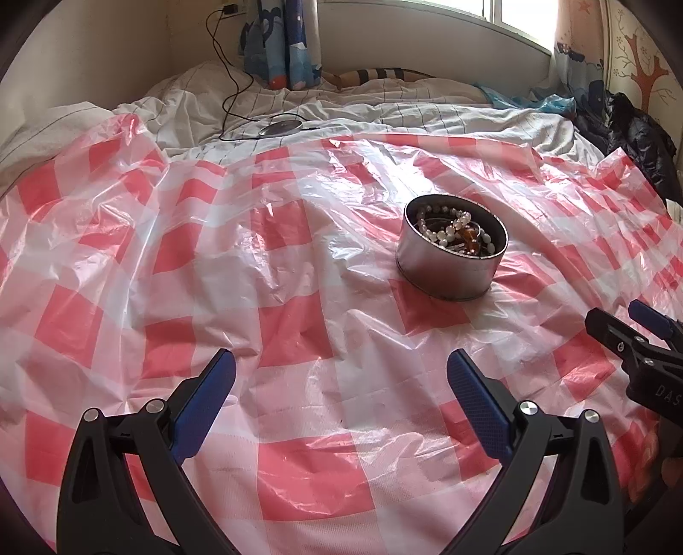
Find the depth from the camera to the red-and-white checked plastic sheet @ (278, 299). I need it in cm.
20.6 centimetres.

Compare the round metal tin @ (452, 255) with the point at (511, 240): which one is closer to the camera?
The round metal tin @ (452, 255).

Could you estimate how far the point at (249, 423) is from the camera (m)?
0.142 metres.

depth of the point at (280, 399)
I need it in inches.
6.1 inches.

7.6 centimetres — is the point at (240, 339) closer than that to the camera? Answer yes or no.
No.

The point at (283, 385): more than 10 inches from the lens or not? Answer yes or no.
No.

